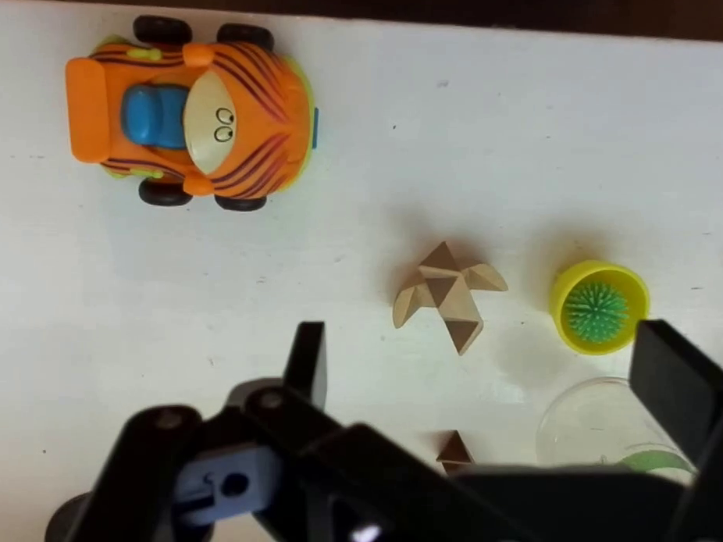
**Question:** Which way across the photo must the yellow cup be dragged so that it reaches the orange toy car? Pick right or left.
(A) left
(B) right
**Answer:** A

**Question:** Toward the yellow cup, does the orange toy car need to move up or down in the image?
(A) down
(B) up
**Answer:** A

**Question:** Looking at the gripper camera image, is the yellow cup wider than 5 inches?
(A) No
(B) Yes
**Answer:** A

